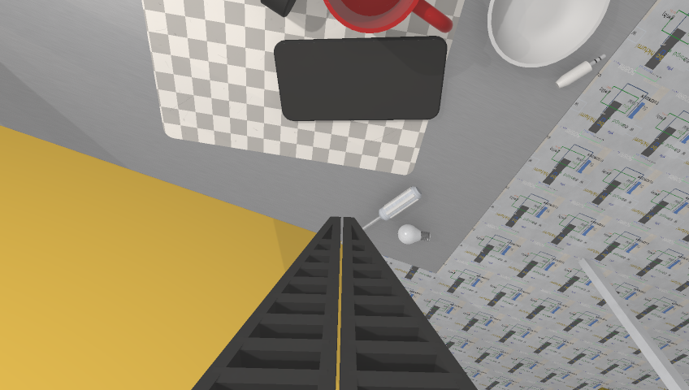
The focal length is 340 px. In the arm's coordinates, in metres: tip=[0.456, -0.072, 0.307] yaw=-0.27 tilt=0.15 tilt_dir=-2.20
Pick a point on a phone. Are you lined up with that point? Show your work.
Phone: pixel (361, 78)
Where the gripper would land: (357, 81)
Gap right in the picture: about 0.003 m
Gap up in the picture: about 0.003 m
Picture right, in the arm's axes = (cos(yaw), sin(yaw)) = (cos(-0.27), sin(-0.27)) = (0.964, -0.267)
Picture up, in the arm's axes = (-sin(yaw), cos(yaw)) = (0.267, 0.964)
Move = gap right * picture right + gap up * picture up = 0.003 * (0.964, -0.267) + 0.003 * (0.267, 0.964) = (0.004, 0.002) m
Target = tip + move = (0.456, -0.072) + (0.004, 0.002) = (0.460, -0.070) m
Length of the move = sqrt(0.004^2 + 0.002^2) = 0.004 m
Lined up (within 0.02 m)? 0.004 < 0.02, so yes
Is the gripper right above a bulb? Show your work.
Bulb: pixel (412, 234)
Where the gripper would land: (357, 81)
Gap right in the picture: about 0.073 m
Gap up in the picture: about -0.172 m
Picture right, in the arm's axes = (cos(yaw), sin(yaw)) = (cos(-0.27), sin(-0.27)) = (0.964, -0.267)
Picture up, in the arm's axes = (-sin(yaw), cos(yaw)) = (0.267, 0.964)
Move = gap right * picture right + gap up * picture up = 0.073 * (0.964, -0.267) + (-0.172) * (0.267, 0.964) = (0.024, -0.185) m
Target = tip + move = (0.456, -0.072) + (0.024, -0.185) = (0.480, -0.257) m
Length of the move = sqrt(0.024^2 + (-0.185)^2) = 0.187 m
Lined up (within 0.02 m)? 0.187 >= 0.02, so no
